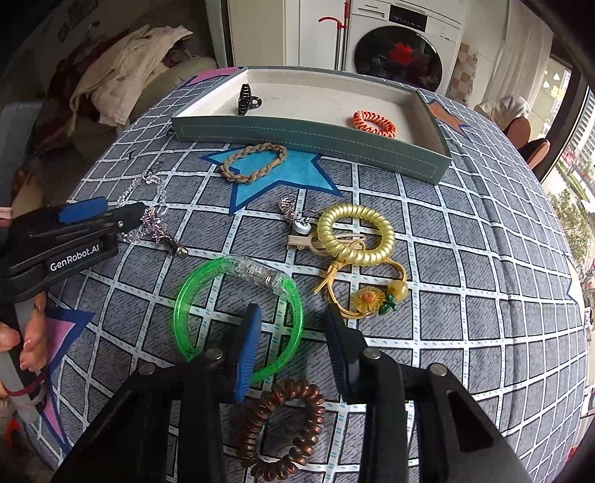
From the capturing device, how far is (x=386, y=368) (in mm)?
68

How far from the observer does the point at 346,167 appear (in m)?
0.194

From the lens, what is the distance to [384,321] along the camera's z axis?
12.6cm

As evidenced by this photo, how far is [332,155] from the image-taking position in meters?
0.199

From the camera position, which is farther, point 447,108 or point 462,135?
point 447,108

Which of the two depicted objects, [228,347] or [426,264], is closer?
[228,347]

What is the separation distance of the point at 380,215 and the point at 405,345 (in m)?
0.091

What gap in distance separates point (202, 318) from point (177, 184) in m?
0.130

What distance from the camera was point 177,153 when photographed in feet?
0.696

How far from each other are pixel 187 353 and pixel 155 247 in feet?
0.286

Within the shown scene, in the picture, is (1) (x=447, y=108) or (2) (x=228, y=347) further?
(1) (x=447, y=108)

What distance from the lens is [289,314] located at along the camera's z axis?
130 mm

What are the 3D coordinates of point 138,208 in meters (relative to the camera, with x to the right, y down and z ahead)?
(-0.123, -0.037, 0.153)

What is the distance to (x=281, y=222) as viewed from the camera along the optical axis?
0.163m

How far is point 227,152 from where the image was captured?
206mm

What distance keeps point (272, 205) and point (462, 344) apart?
0.172m

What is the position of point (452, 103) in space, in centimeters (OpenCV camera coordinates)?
(36.8, -34.5, 33.7)

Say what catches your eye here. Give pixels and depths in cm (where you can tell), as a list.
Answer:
- yellow coil tie [352, 233]
- braided bracelet [253, 163]
- sunflower tie [369, 297]
- brown coil tie [290, 427]
- green bangle [186, 297]
- small silver clip [294, 215]: 16.2 cm
